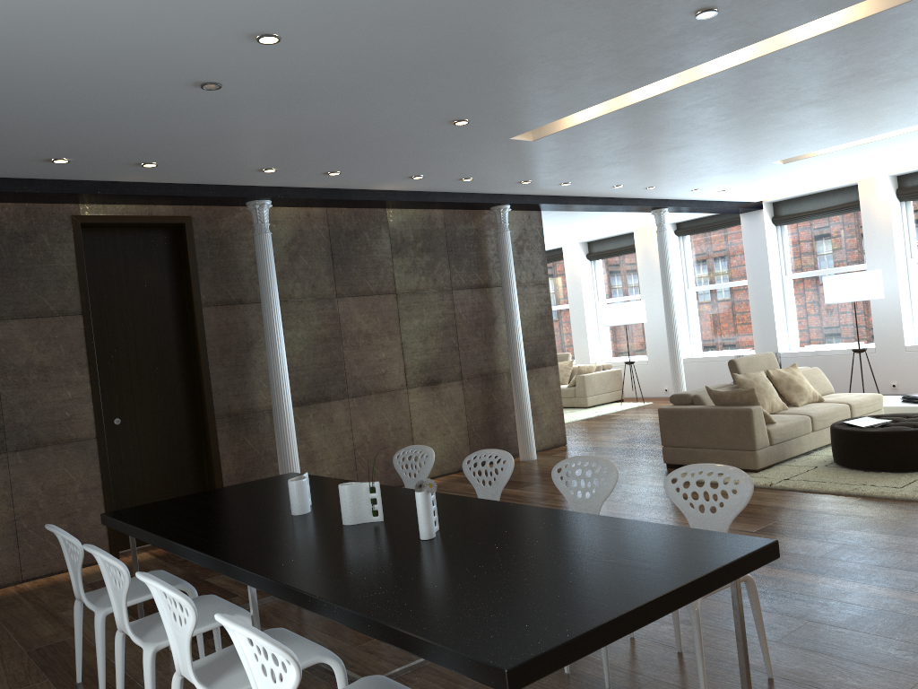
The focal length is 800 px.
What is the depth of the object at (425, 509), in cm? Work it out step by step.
Opposite edges: (425, 478), (428, 539)
True size ≈ 24.1 cm
Apparent size = √((428 − 425)² + (539 − 478)²) = 61 px
Distance = focal length × true size ÷ apparent size = 800 × 24.1 ÷ 61 = 316.1 cm
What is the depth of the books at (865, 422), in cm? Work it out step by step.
Opposite edges: (845, 424), (890, 420)
True size ≈ 38.5 cm
Apparent size = √((890 − 845)² + (424 − 420)²) = 45 px
Distance = focal length × true size ÷ apparent size = 800 × 38.5 ÷ 45 = 684.4 cm
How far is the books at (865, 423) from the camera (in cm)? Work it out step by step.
Opposite edges: (844, 422), (891, 422)
True size ≈ 39.9 cm
Apparent size = 891 − 844 = 47 px
Distance = focal length × true size ÷ apparent size = 800 × 39.9 ÷ 47 = 679.1 cm
